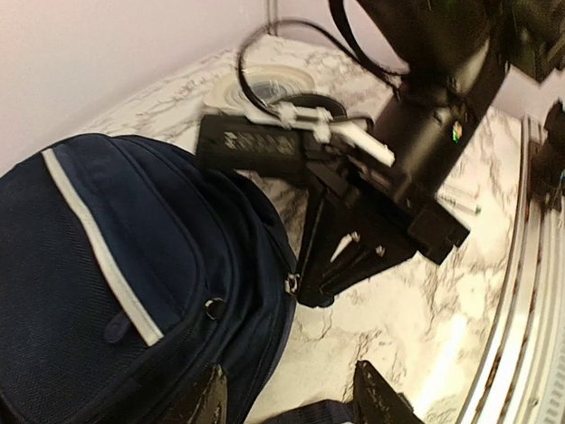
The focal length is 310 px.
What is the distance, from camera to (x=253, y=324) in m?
0.174

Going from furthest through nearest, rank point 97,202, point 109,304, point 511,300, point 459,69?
point 511,300
point 97,202
point 109,304
point 459,69

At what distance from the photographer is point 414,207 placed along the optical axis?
0.128 m

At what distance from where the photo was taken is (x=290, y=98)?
359 millimetres

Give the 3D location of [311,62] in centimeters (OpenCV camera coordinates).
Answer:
(6.3, -33.5, 62.7)

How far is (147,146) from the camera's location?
23.2 centimetres

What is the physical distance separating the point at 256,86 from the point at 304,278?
44.3 centimetres

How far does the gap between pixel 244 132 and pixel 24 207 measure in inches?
7.70

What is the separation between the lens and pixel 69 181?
192 millimetres

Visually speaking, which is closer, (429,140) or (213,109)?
(429,140)

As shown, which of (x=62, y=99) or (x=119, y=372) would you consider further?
(x=62, y=99)

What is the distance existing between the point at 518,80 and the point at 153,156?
723 millimetres

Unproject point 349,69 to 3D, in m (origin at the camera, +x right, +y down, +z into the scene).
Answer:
(0.143, -0.309, 0.602)

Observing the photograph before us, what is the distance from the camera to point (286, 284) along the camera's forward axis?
193mm

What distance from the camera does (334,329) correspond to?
0.262 metres

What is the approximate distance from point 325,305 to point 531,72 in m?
0.199

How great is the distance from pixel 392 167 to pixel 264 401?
209 millimetres

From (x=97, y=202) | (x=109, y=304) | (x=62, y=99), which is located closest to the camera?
(x=109, y=304)

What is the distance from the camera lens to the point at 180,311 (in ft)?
0.488

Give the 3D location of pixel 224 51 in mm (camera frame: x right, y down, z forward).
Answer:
(-147, -403, 687)

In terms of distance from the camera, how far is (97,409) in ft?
0.358

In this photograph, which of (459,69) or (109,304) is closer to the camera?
(459,69)
